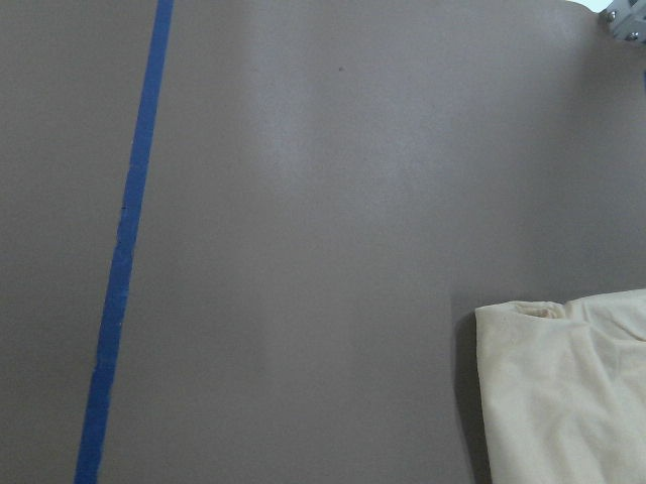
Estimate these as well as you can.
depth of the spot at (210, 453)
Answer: ~0.224 meters.
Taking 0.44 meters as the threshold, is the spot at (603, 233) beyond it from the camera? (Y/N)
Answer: N.
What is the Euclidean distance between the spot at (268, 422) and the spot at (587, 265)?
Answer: ~0.237 meters.
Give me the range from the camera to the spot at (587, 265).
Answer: ~0.320 meters.
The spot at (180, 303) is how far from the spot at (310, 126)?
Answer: ~0.138 meters.
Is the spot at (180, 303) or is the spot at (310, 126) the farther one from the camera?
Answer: The spot at (310, 126).
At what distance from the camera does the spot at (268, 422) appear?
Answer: ~0.235 meters.
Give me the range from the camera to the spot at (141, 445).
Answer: ~0.218 meters.
